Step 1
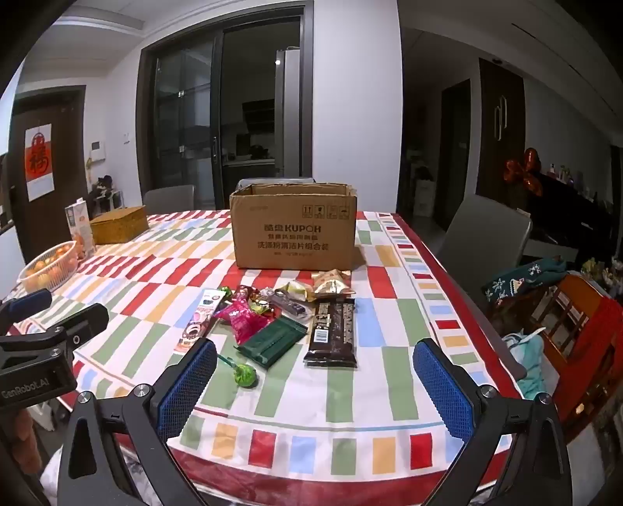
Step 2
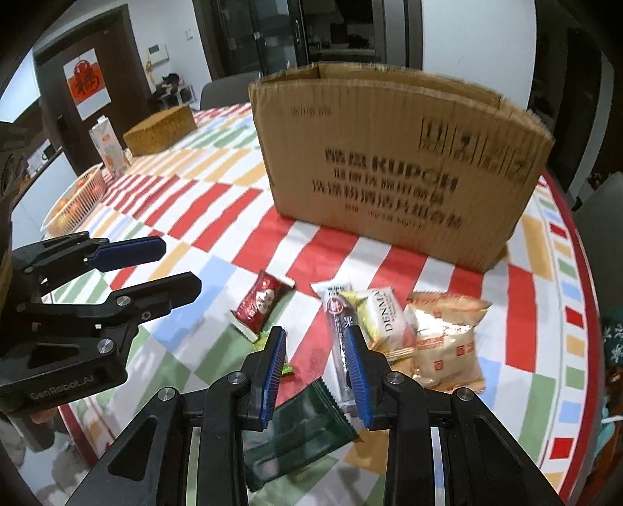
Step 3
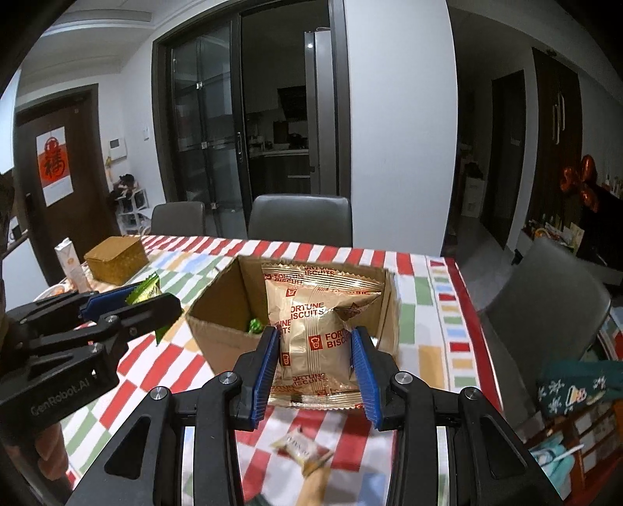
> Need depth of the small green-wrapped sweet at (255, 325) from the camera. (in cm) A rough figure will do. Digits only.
40
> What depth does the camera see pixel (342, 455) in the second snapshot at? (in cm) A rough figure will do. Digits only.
13
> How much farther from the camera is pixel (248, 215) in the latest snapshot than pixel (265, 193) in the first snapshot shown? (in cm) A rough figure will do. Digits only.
120
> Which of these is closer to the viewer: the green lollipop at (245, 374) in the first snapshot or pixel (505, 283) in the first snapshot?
green lollipop at (245, 374) in the first snapshot
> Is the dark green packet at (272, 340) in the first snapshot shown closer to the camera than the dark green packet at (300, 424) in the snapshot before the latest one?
No
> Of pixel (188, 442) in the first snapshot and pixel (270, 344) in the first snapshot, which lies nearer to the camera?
pixel (188, 442) in the first snapshot
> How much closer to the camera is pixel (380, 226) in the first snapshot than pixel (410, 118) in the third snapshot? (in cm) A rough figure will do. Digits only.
29
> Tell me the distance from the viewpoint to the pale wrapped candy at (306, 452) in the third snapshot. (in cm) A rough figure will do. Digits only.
22
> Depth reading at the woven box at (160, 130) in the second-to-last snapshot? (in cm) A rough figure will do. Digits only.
47
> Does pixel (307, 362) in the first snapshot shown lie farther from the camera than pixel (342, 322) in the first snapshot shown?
No
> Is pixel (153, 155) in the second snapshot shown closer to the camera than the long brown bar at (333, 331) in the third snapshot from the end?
No
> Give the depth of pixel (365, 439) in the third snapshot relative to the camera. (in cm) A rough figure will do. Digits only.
25
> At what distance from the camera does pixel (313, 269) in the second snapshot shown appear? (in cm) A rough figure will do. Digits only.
22
